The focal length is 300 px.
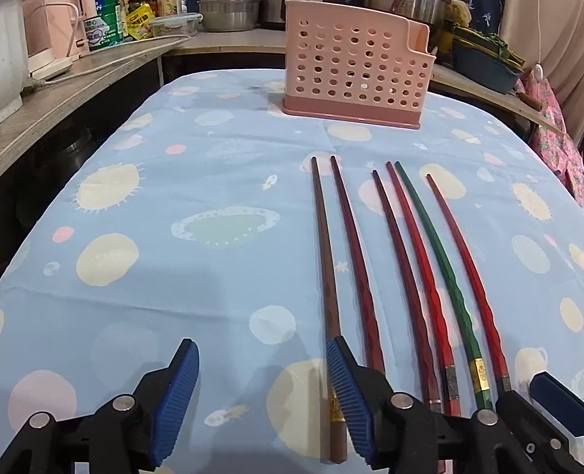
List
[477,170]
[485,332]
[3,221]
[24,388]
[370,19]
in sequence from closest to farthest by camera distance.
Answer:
[24,388] → [485,332] → [370,19] → [477,170] → [3,221]

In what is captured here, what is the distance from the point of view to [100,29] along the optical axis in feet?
1.772

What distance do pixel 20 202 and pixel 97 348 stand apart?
0.529m

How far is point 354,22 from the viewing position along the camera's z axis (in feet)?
0.893

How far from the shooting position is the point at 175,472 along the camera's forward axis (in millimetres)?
97

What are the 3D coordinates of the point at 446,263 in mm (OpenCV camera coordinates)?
(111, 16, 197)

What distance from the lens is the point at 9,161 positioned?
18.1cm

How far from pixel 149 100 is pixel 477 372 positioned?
1.625 feet

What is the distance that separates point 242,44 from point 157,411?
0.697 m

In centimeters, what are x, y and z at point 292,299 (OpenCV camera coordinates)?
(0.1, 3.5, 17.1)

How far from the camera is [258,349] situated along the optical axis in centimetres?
14.7

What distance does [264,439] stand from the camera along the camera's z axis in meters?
0.115

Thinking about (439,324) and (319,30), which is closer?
(439,324)

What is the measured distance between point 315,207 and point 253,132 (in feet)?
0.442

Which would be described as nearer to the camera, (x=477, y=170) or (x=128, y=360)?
(x=128, y=360)

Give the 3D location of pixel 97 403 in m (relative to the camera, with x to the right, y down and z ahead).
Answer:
(-0.097, 0.083, 0.112)

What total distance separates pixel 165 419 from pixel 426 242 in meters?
0.204

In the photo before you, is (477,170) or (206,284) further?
(477,170)

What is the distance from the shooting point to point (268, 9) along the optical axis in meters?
0.743

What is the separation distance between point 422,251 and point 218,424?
0.170 m

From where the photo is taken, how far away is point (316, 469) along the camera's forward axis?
106 mm

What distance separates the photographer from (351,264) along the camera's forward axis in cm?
19.2

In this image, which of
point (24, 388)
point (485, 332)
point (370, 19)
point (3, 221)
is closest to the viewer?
point (24, 388)
